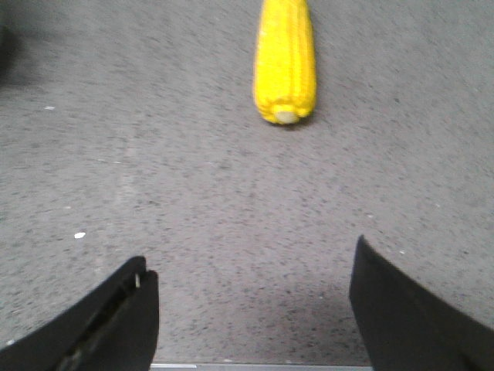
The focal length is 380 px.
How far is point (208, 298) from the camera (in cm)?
26.4
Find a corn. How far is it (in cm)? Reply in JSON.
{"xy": [285, 61], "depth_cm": 31.5}
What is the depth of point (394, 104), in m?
0.346
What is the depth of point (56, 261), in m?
0.279
